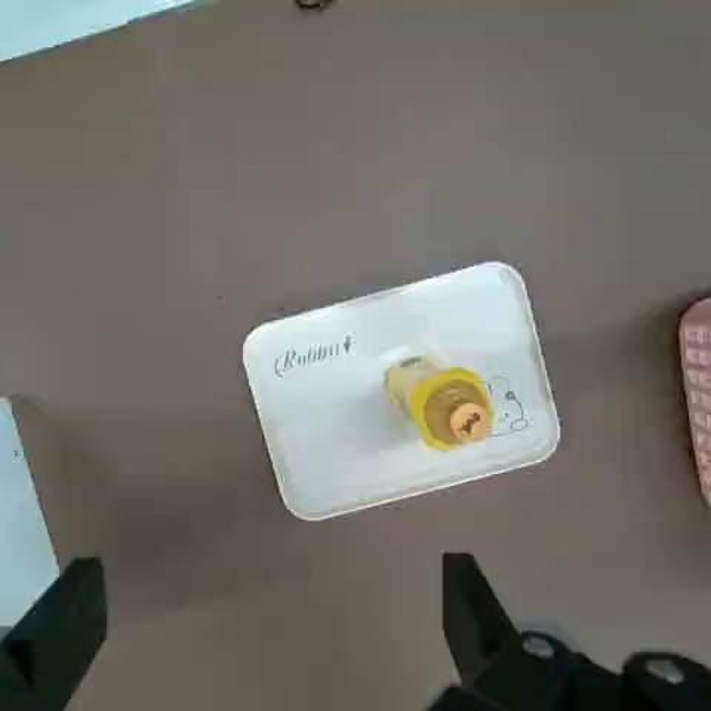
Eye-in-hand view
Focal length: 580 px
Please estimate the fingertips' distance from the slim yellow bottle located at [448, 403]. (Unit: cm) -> 29.3 cm.
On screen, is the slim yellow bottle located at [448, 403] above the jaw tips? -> Yes.
